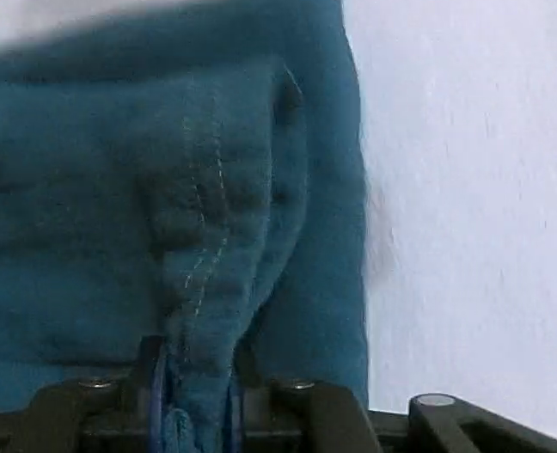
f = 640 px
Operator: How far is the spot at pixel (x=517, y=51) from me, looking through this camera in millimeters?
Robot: I'd say 174 mm.
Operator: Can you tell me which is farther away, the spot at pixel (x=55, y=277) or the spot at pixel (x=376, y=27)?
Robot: The spot at pixel (x=376, y=27) is more distant.
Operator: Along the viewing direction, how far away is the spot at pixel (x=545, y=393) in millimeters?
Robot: Somewhere near 152 mm.
